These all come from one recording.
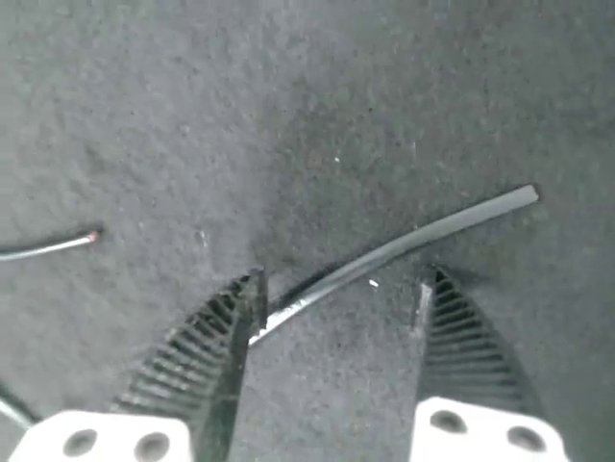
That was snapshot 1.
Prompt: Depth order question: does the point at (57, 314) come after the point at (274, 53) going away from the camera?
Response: Yes.

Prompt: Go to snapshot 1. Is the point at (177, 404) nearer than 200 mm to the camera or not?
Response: Yes.

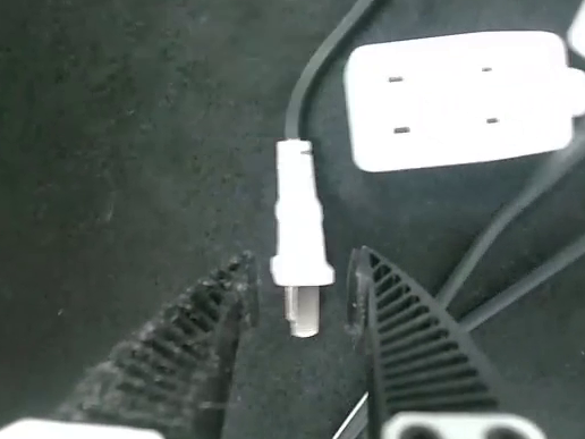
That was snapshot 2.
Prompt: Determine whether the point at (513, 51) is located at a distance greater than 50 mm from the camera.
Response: Yes.

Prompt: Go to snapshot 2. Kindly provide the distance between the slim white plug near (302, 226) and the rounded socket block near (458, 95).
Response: 49 mm.

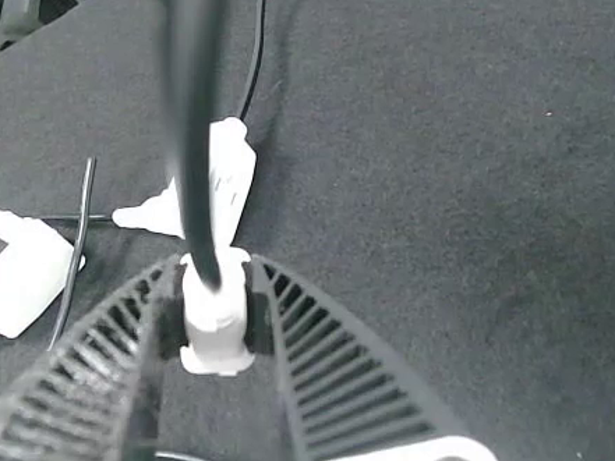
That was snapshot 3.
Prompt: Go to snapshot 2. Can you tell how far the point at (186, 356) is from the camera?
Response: 97 mm.

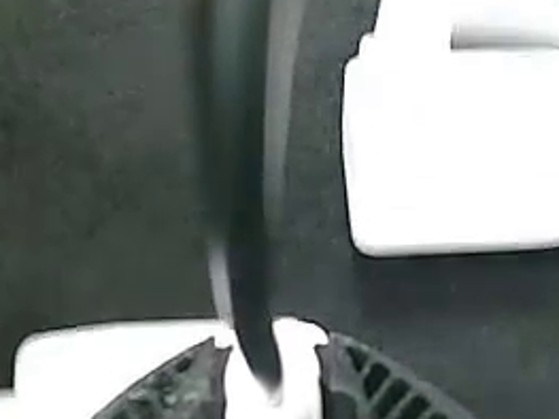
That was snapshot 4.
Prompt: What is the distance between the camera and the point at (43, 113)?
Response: 176 mm.

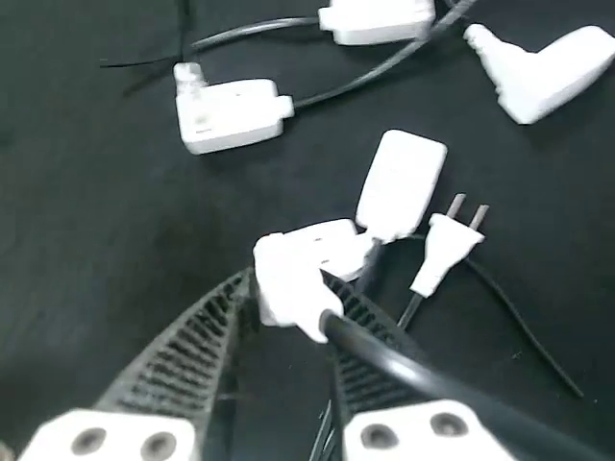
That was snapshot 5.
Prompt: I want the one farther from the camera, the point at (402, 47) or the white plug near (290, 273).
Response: The point at (402, 47).

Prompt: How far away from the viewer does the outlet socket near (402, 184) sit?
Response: 205 mm.

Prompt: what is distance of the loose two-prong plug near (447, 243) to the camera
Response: 206 mm.

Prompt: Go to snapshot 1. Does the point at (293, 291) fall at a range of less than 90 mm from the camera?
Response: No.

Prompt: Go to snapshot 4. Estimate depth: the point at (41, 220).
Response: 172 mm.

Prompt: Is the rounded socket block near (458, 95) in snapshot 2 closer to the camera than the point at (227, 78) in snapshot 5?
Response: Yes.

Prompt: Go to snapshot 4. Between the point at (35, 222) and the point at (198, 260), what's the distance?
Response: 29 mm.

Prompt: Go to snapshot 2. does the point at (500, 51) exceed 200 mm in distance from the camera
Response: No.

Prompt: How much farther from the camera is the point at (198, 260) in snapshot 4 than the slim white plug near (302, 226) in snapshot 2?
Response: 37 mm.

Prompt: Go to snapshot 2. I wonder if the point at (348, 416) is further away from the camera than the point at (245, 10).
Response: Yes.

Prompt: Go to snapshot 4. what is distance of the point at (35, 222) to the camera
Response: 172 mm.

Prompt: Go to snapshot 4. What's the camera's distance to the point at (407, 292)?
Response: 166 mm.

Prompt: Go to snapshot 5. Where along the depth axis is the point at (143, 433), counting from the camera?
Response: 71 mm.

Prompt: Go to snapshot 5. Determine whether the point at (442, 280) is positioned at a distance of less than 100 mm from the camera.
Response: No.

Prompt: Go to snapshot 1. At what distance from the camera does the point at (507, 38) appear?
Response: 100 mm.

